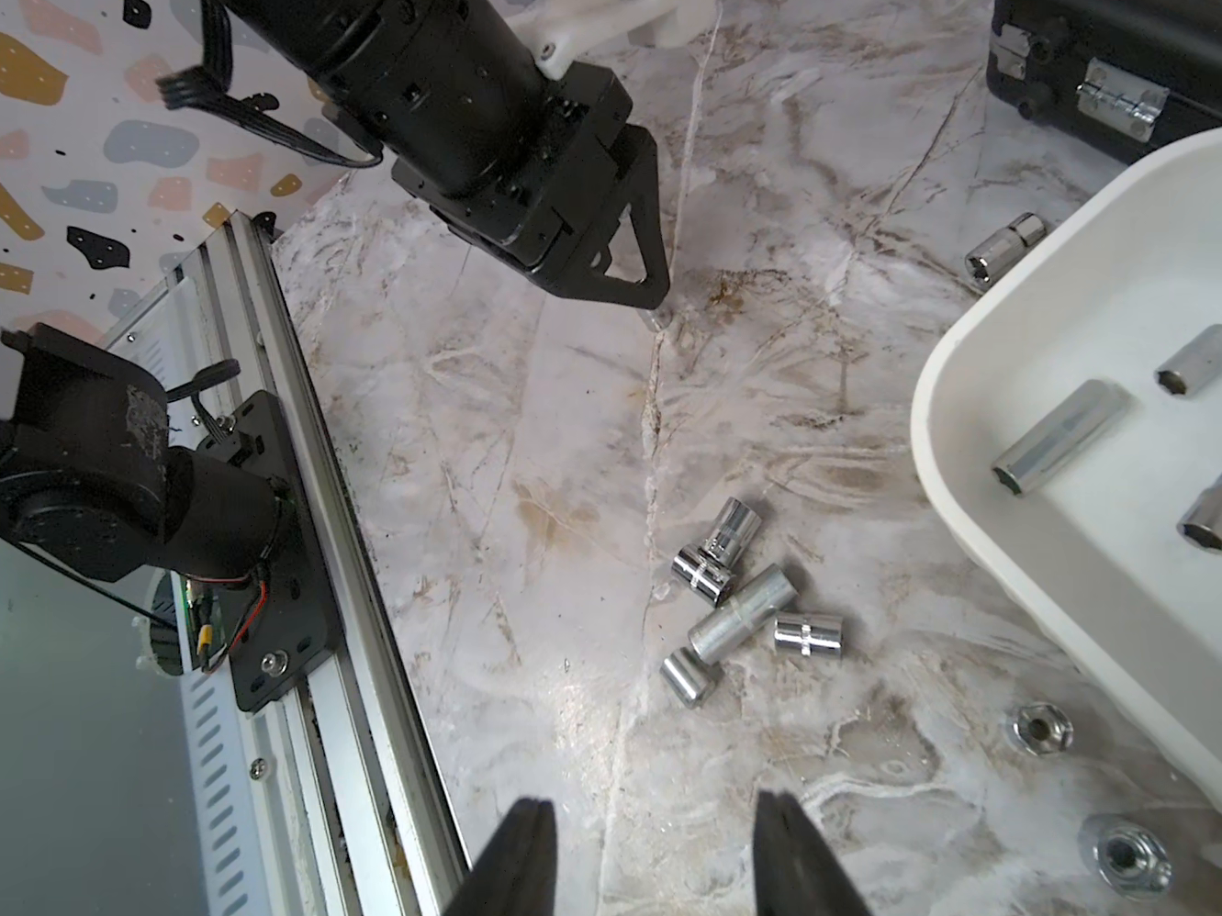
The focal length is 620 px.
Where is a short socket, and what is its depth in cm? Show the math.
Location: (807, 632)
Edge pixels: (774, 633), (842, 636)
Size in pixels = sqrt((842 - 774)**2 + (636 - 633)**2) = 68 px
Actual size ~ 2.6 cm
Depth = focal length * actual size / size in pixels = 620 * 2.6 / 68 = 23.7 cm
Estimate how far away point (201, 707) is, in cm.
36.5
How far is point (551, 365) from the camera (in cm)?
35.5
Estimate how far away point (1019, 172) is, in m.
0.29
